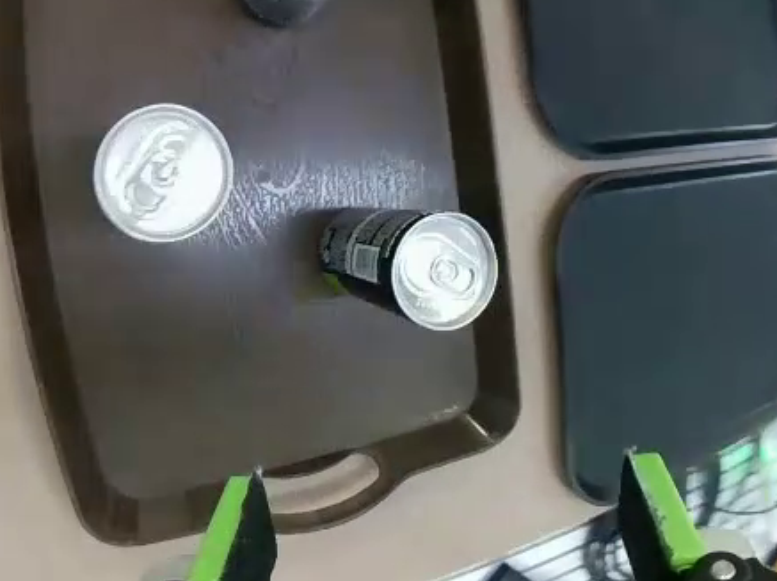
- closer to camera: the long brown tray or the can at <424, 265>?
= can
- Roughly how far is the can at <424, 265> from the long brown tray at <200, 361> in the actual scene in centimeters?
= 16.0
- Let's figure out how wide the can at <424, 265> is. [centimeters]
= 4.7
